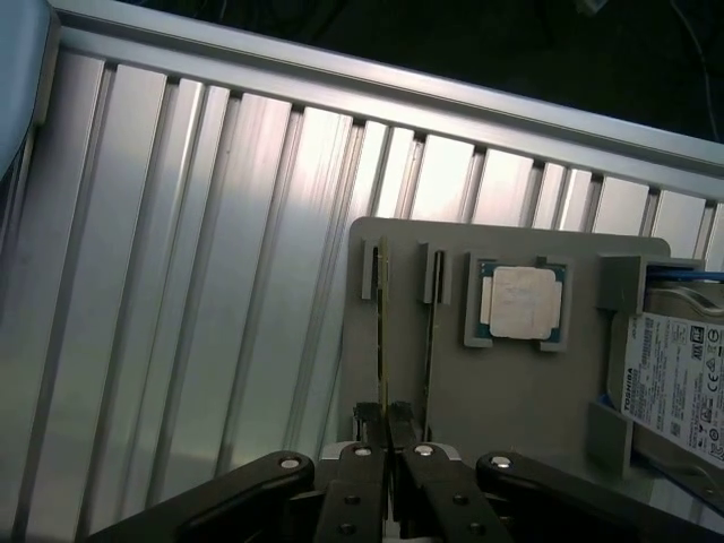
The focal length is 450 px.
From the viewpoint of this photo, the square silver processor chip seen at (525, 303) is 26.7 centimeters away.
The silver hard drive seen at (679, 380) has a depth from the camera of 21.6 centimeters.
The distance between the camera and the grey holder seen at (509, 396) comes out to 28.0 centimeters.
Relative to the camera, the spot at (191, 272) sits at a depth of 28.0 centimeters.
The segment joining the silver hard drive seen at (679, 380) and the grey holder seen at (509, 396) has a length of 9.3 centimeters.
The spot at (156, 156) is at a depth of 28.0 centimeters.
